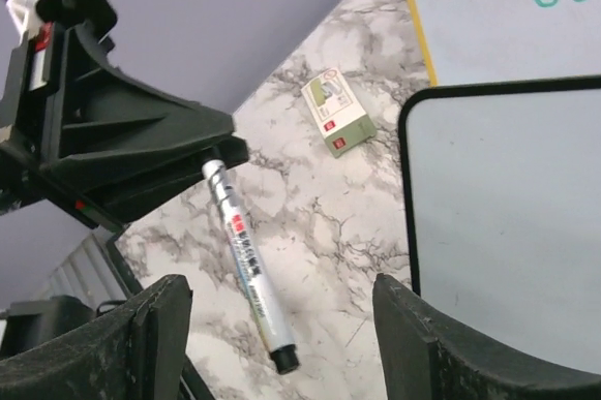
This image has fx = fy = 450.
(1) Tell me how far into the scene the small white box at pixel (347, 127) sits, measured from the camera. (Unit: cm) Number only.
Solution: 48.9
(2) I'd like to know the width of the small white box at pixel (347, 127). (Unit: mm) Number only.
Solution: 52
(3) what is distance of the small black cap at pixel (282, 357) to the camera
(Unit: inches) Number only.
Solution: 6.1
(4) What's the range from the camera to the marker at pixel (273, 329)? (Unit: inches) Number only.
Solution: 6.2
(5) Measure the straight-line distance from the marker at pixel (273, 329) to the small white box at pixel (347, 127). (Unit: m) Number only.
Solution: 0.367
